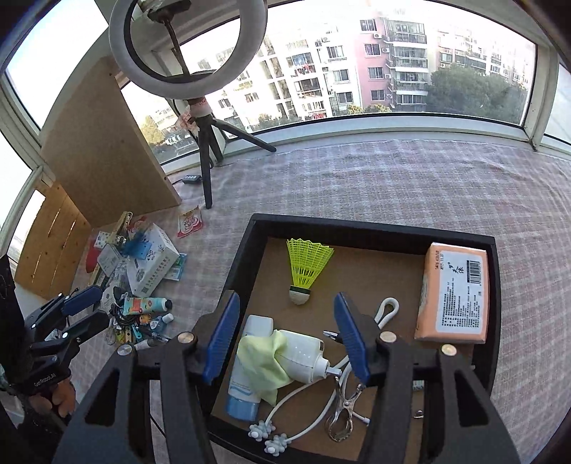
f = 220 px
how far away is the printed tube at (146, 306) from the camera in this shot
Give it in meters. 0.323 meters
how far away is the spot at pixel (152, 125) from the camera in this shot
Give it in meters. 0.444 meters
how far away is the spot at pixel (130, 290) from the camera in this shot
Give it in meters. 0.384 meters
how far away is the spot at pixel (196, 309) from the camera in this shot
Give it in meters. 0.322 meters
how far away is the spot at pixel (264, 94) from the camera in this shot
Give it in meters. 0.398 meters
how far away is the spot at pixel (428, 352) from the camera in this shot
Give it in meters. 0.063 meters
